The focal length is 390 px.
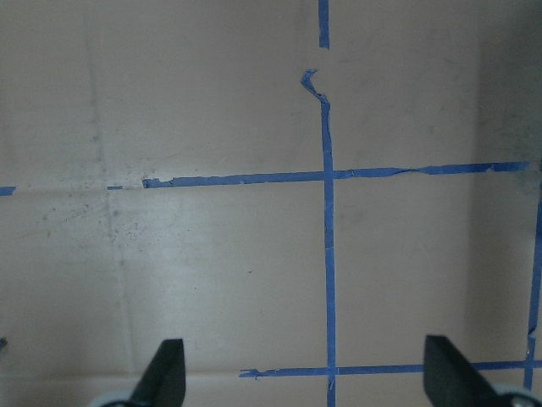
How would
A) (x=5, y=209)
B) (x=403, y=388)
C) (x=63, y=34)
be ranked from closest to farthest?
(x=63, y=34), (x=5, y=209), (x=403, y=388)

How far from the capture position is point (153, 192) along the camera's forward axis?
44.6cm

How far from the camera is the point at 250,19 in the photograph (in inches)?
16.13

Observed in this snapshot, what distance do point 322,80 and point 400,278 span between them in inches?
9.52

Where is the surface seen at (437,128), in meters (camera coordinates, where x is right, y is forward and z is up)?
(0.175, 0.425, 0.079)

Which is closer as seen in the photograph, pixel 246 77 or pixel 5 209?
pixel 246 77

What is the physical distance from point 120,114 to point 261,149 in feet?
0.522

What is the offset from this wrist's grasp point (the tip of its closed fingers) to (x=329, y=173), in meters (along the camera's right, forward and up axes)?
(0.048, 0.277, 0.091)

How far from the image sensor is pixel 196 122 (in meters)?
0.430

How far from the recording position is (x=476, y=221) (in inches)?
17.44

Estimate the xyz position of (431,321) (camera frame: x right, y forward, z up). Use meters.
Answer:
(0.185, 0.466, -0.144)

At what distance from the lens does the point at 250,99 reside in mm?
425

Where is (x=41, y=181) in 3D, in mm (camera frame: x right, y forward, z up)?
(-269, 446, 22)

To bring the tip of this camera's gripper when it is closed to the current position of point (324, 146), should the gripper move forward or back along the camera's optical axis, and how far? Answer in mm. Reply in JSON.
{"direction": "forward", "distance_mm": 272}

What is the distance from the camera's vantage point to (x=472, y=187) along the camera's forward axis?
1.431ft

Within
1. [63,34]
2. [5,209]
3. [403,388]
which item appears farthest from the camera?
[403,388]

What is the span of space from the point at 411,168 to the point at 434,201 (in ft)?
0.154

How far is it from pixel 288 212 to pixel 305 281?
0.278 feet

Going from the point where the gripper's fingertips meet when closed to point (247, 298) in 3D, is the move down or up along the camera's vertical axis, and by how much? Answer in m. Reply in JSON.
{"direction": "down", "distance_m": 0.057}

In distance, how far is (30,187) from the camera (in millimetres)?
448

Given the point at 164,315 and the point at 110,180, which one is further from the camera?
the point at 164,315

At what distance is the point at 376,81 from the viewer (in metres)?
0.418

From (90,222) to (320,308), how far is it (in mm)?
288

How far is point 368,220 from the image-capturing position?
1.462ft

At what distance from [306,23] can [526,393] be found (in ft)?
1.680

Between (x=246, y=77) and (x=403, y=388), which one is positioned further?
(x=403, y=388)

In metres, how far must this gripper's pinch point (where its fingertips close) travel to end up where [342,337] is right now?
0.337
